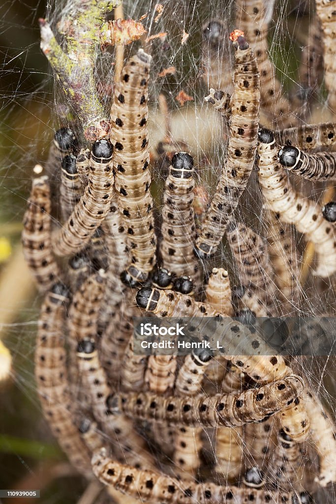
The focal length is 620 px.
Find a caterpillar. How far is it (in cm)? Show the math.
Position in the image: (134, 164)
Endpoints: (130, 59), (138, 279)
Size in the image = sqrt((138 - 130)^2 + (279 - 59)^2) = 220 px
True size ≈ 2.0 cm
Distance = focal length * true size / size in the image = 620 * 2.0 / 220 = 5.6 cm
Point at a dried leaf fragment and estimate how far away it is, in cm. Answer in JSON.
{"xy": [124, 32], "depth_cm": 5.9}
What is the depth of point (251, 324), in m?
0.06
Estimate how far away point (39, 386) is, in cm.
7.3
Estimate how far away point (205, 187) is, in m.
0.06
